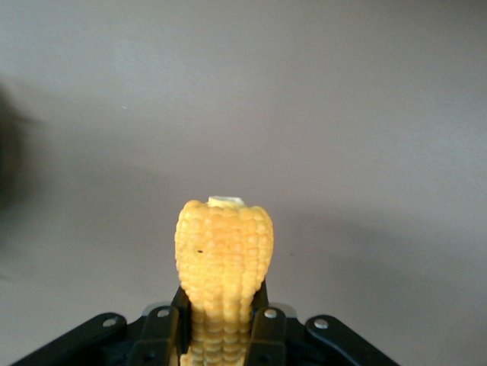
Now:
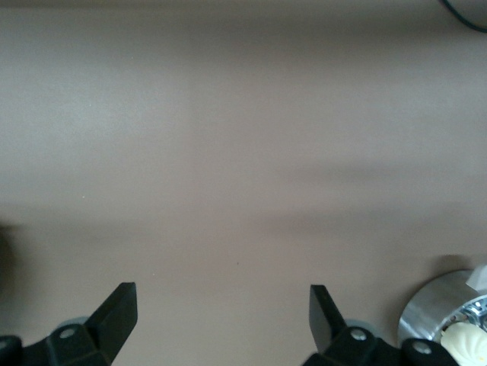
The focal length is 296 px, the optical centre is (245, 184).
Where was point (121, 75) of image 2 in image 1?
out of view
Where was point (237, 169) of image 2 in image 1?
[333, 125]
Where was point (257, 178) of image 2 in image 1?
[357, 145]
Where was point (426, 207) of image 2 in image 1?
out of view
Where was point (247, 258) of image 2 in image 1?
[307, 250]
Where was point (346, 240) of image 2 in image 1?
[450, 269]
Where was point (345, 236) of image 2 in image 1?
[449, 263]
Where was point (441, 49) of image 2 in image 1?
out of view
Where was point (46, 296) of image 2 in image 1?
[40, 217]
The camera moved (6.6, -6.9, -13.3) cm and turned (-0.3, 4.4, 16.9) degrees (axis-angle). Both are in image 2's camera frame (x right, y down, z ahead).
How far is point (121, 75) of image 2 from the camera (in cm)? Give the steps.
Match in image 1: out of view, so can't triangulate
Estimated depth ≈ 45.0 cm
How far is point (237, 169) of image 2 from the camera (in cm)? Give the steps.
Match in image 1: (333, 125)
Lens distortion: small
With the camera's turn undone = (333, 125) rotated by (0.3, -4.4, -16.9) degrees = (289, 105)
Disparity in y = 105 − 169 = -64 px
Pixels from centre = 105 − 184 = -79 px
Depth = (focal length × move down − pixels from centre × move ahead) / disparity = (296 × (-6.9) − (-79) × (-13.3)) / (-64) = (-2042.4 − 1050.7) / (-64) = -3093.1 / (-64) = 48.3 cm
